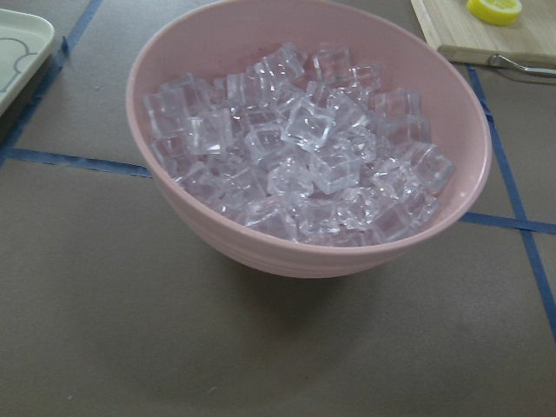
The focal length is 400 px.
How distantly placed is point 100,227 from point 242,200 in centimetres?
10.9

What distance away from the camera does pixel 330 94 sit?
0.933 ft

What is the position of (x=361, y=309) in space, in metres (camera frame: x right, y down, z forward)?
(0.054, 0.064, 0.261)

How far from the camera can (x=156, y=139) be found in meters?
0.218

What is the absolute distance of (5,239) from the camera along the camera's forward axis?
9.97 inches

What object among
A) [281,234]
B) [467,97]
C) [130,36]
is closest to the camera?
[281,234]

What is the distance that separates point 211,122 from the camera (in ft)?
0.795

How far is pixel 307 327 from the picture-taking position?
0.818 feet

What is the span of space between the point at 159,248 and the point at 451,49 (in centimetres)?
36.6

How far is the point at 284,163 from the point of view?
0.786 ft

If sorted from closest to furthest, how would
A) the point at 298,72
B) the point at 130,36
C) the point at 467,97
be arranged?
the point at 467,97 → the point at 298,72 → the point at 130,36

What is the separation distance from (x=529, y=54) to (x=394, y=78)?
253 millimetres

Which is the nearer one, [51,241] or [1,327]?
[1,327]

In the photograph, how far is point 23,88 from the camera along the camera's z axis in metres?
0.327

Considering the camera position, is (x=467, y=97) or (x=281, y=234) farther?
(x=467, y=97)

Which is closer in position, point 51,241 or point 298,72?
point 51,241

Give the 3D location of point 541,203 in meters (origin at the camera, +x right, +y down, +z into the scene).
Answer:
(0.221, -0.006, 0.339)

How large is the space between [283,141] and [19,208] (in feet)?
0.590

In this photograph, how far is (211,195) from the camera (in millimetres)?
218

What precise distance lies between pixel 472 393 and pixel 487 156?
0.461 feet

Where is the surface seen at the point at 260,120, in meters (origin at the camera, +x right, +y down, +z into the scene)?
(-0.012, -0.059, 0.262)

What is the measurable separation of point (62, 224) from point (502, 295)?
30.4 centimetres

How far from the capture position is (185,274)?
257 mm
